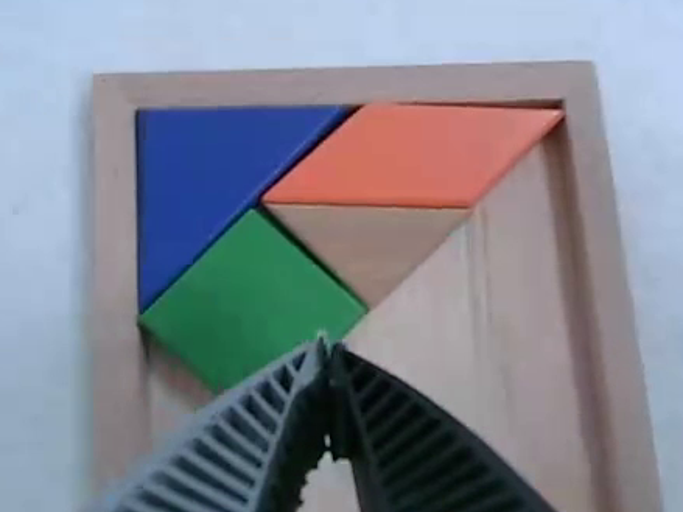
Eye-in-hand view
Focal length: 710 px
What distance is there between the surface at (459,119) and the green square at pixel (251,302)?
6.1 centimeters
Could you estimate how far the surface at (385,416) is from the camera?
10.7 centimeters
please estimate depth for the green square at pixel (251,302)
14.9 centimeters
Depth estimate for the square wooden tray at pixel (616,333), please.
15.2 centimeters
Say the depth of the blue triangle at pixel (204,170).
15.1 centimeters
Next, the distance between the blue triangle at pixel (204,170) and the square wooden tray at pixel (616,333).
9.5 centimeters
